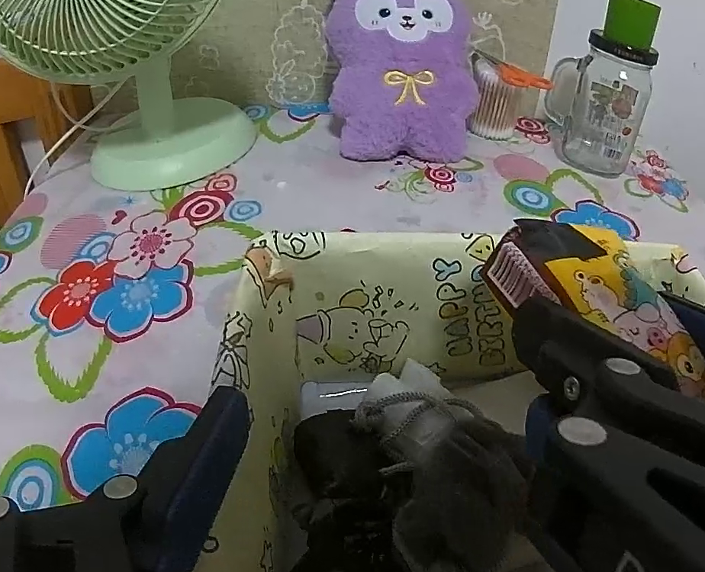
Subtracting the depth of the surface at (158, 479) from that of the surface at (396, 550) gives 0.063m.
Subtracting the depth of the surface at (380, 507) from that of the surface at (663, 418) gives -0.094m.
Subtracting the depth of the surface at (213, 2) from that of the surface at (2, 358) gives -0.038m.
